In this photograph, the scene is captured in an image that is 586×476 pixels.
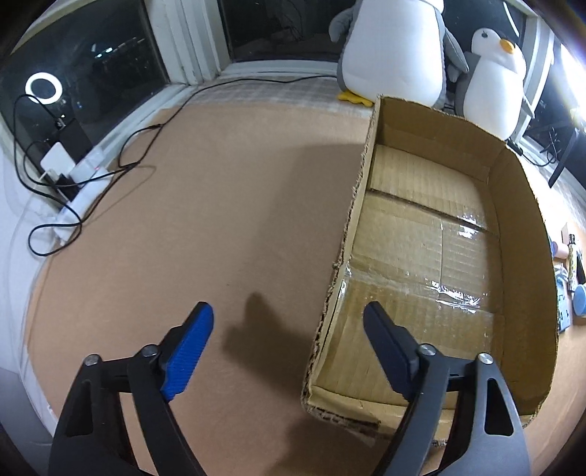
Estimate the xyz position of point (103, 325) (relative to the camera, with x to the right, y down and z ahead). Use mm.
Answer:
(-180, 79, 152)

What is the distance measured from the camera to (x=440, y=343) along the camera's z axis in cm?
12.3

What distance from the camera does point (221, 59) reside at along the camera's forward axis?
1.277 ft

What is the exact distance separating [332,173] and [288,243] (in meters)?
0.088

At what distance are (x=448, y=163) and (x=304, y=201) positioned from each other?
0.180 meters

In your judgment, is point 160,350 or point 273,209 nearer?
point 160,350

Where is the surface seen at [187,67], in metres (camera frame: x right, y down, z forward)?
(-0.238, -0.412, 0.366)

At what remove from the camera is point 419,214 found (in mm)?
177

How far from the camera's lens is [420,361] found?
65mm

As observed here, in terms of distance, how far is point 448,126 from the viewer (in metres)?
0.172

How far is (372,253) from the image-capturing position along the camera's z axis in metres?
0.164

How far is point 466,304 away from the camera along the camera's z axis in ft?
0.435

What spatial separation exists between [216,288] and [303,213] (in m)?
0.095

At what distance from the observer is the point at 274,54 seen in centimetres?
38.1

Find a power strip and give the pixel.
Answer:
(90, 190)

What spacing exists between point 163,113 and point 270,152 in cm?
29.2

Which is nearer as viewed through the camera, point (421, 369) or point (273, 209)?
point (421, 369)

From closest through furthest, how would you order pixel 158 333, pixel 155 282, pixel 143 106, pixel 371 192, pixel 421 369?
1. pixel 421 369
2. pixel 158 333
3. pixel 155 282
4. pixel 371 192
5. pixel 143 106
